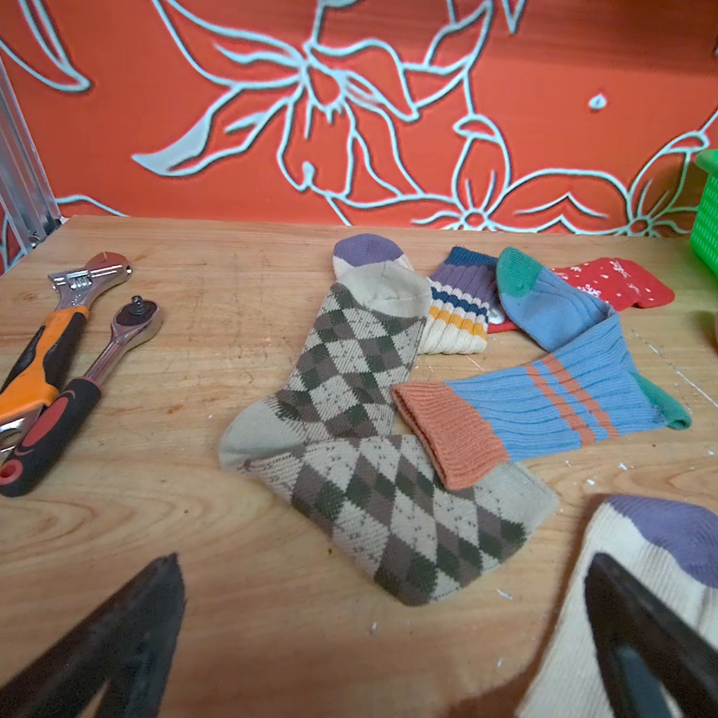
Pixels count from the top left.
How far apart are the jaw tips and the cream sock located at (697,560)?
~18.3 cm.
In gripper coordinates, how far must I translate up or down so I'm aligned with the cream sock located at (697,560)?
Down 8.1 cm.
